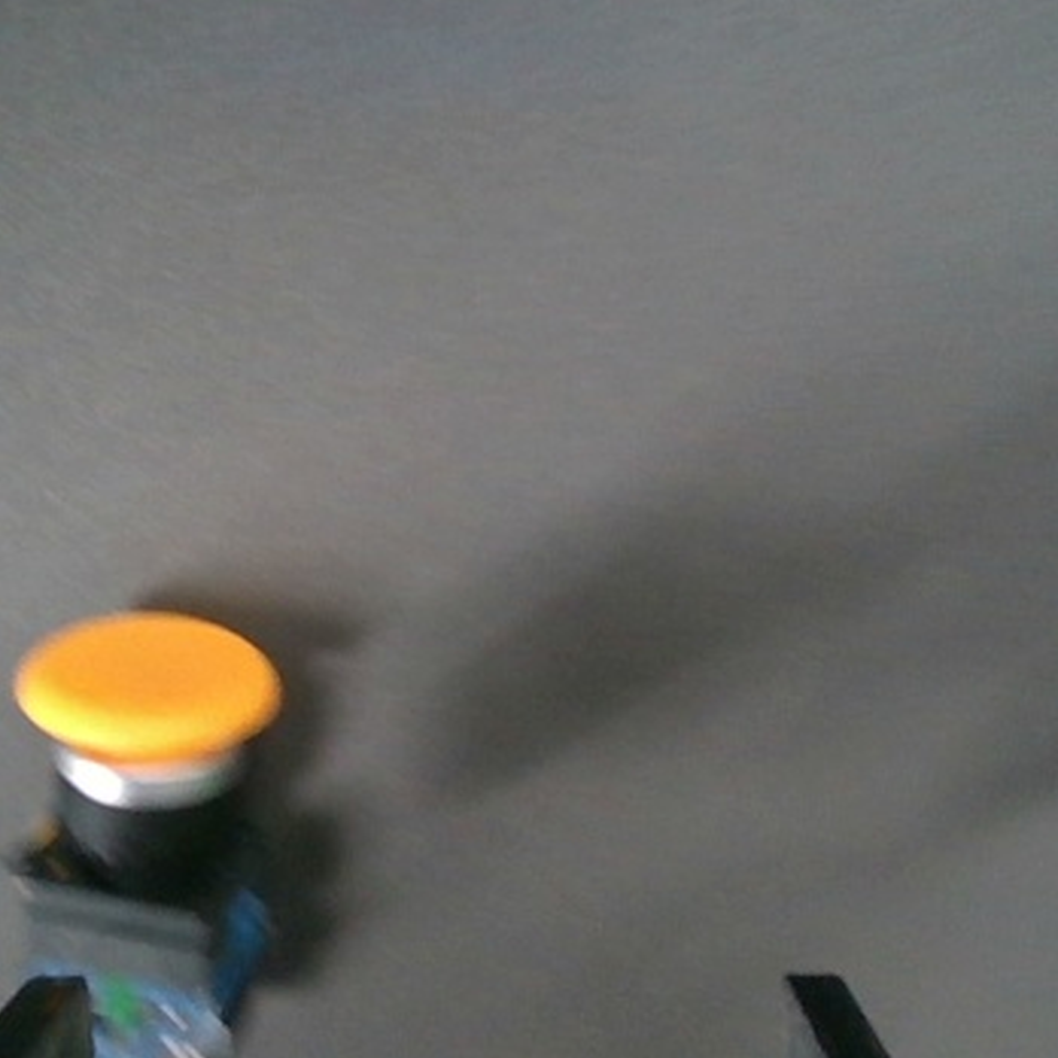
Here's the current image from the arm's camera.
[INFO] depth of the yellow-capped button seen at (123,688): 18 centimetres
